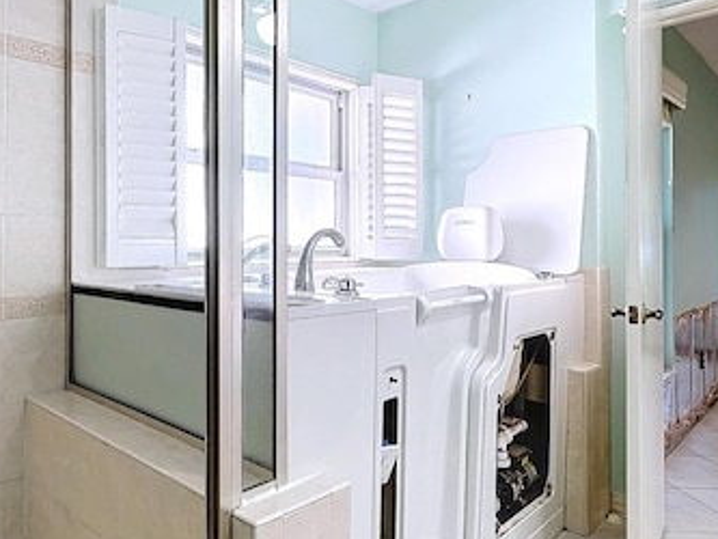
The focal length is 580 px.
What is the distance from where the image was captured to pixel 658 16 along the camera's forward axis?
7.79 ft

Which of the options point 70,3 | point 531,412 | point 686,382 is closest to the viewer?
point 70,3

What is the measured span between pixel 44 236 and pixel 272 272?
981mm

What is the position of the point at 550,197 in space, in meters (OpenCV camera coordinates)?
(0.78, -0.32, 2.64)

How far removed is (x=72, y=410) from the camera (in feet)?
5.13

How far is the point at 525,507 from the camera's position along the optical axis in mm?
2199

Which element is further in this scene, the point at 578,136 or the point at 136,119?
the point at 578,136

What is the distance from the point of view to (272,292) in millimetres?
1155

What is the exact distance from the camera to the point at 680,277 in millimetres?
3923

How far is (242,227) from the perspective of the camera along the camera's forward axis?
1.10 metres

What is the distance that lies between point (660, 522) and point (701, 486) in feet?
2.62

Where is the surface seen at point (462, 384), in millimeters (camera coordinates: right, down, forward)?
(265, 314, 1714)

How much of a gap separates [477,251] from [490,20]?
1105 millimetres

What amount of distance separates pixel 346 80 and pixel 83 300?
1.80 m

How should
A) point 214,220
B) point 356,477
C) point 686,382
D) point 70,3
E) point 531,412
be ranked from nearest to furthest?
1. point 214,220
2. point 356,477
3. point 70,3
4. point 531,412
5. point 686,382

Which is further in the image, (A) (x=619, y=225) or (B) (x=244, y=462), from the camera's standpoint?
(A) (x=619, y=225)

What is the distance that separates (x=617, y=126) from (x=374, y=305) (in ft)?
5.50

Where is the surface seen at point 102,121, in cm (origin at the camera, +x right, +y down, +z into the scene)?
(-85, -49, 176)

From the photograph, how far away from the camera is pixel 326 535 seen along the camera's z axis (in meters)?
1.17

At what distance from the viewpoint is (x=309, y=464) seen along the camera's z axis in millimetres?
1231

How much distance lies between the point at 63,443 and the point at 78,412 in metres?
0.09

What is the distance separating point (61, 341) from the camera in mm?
1747

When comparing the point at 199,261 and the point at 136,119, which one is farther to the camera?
the point at 136,119
